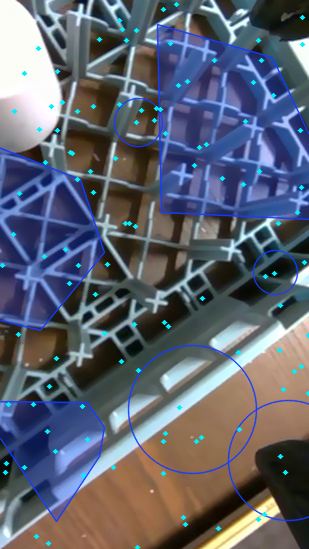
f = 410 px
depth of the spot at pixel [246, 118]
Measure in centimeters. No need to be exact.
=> 33 centimeters from the camera.
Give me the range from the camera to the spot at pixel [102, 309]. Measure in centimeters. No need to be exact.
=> About 31 centimeters.
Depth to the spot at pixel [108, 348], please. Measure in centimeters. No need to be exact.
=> Looks like 32 centimeters.
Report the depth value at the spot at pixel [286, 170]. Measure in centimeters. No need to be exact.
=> Roughly 35 centimeters from the viewpoint.
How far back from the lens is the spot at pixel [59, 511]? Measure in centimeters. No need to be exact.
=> Roughly 33 centimeters.
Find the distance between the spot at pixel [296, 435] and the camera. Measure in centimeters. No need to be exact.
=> 37 centimeters.
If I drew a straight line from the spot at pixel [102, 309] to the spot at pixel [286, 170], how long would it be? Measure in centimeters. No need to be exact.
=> The distance is about 19 centimeters.
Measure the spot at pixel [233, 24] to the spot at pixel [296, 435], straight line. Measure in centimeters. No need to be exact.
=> ~35 centimeters
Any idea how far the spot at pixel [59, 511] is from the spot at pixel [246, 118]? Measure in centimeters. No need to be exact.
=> Just about 35 centimeters.
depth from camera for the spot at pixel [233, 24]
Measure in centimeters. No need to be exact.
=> I'd say 32 centimeters.
